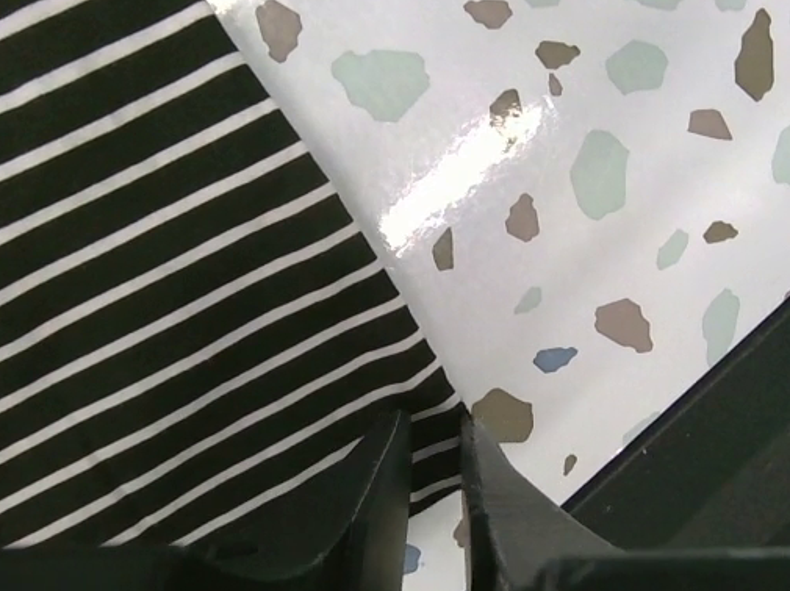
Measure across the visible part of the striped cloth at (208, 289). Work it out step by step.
Physical span ≈ 11.3 cm
Opposite edges: (208, 8), (208, 535)
Span in pixels = 535 − 8 = 527 px
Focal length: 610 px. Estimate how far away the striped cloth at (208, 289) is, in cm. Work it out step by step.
Depth = focal length × physical span ÷ span in pixels = 610 × 11.3 ÷ 527 = 13.1 cm
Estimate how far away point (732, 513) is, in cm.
19.0
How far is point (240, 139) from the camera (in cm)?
12.1
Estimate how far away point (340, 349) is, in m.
0.14
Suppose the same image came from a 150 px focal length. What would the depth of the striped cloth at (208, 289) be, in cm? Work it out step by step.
Depth = focal length × physical span ÷ span in pixels = 150 × 11.3 ÷ 527 = 3.2 cm
